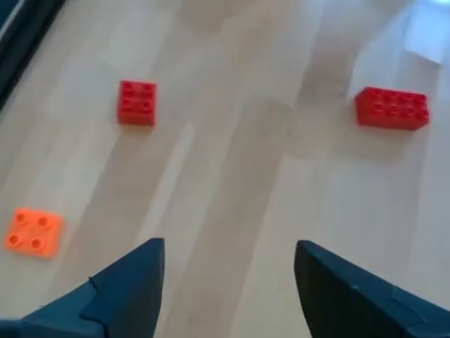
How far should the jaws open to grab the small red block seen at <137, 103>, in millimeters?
32 mm
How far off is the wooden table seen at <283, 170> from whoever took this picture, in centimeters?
31.9 cm
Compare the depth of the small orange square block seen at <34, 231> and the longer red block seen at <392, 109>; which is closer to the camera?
The small orange square block
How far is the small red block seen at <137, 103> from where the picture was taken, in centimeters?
29.5 cm
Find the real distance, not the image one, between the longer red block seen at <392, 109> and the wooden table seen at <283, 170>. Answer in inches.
5.0 in
